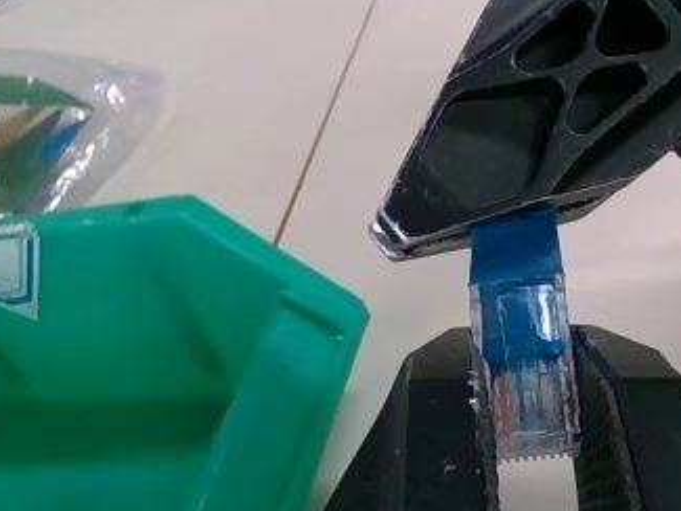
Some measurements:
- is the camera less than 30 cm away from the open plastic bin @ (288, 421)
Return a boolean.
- True
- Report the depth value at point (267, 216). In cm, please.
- Approximately 37.1 cm.
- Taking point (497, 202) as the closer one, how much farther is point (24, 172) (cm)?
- Approximately 29.9 cm.
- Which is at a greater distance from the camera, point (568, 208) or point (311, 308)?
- Point (311, 308).
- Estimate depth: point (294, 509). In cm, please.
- Approximately 21.1 cm.
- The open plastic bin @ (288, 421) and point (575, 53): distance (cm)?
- Approximately 15.0 cm.
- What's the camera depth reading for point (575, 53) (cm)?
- Approximately 9.4 cm.
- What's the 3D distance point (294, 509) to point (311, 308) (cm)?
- Approximately 5.5 cm.
